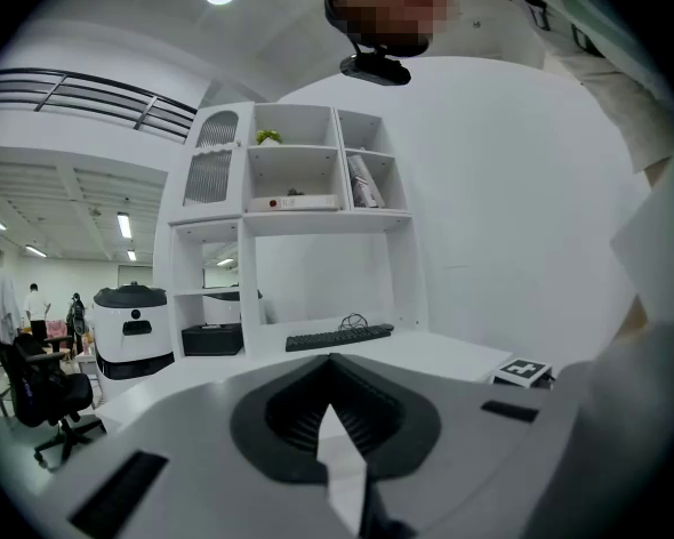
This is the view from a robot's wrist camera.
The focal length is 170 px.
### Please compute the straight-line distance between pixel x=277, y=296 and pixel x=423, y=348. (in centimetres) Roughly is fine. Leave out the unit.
118

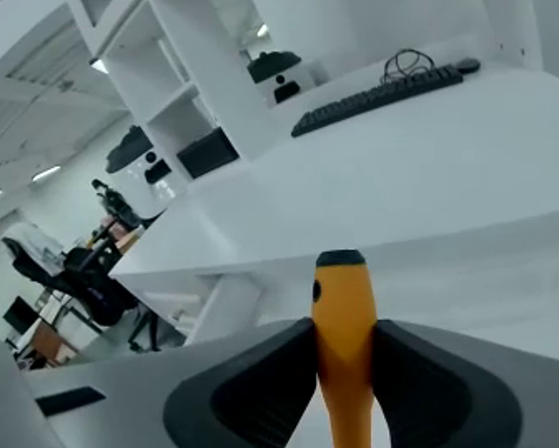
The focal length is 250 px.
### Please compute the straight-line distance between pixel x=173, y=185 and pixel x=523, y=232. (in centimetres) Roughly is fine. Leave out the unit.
127

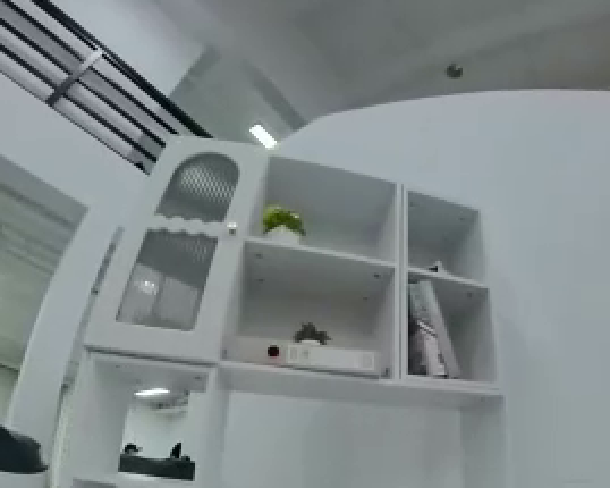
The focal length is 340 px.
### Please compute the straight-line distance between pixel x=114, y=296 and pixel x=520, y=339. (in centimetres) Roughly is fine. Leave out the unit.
111

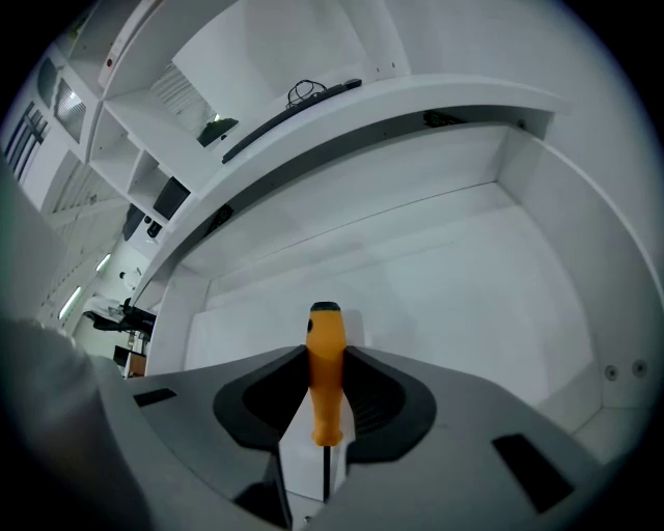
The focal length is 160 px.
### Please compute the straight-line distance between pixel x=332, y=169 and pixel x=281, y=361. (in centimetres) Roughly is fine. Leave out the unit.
17

